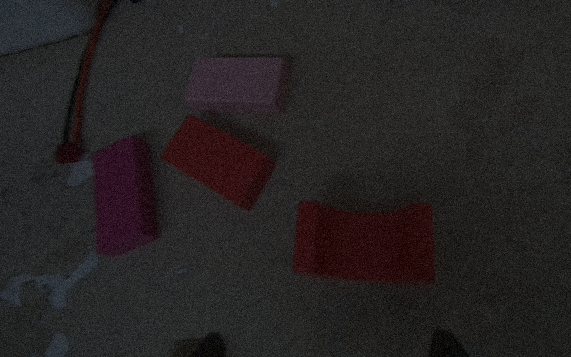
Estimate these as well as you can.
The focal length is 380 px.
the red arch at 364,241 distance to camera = 0.170 m.
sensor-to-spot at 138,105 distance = 0.264 m.
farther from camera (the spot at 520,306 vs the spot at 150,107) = The spot at 150,107.
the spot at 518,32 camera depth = 0.195 m.
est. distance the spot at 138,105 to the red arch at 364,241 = 0.180 m.
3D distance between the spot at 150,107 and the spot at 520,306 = 0.239 m.
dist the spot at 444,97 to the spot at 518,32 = 0.057 m.
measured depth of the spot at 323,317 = 0.188 m.
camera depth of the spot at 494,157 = 0.182 m.
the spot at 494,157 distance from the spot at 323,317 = 0.114 m.
